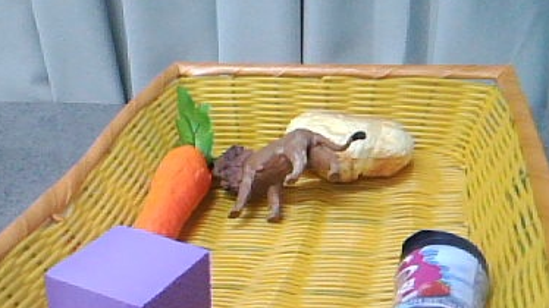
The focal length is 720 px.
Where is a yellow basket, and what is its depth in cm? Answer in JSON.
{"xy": [301, 285], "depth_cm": 44.8}
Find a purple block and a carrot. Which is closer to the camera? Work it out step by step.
Purple block: at (131, 294), depth ≈ 33.5 cm
Carrot: at (179, 184), depth ≈ 50.6 cm
Comparison: 33.5 < 50.6
Closer: purple block
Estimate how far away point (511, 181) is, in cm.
44.2
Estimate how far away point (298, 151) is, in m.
0.500
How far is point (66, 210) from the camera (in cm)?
45.6
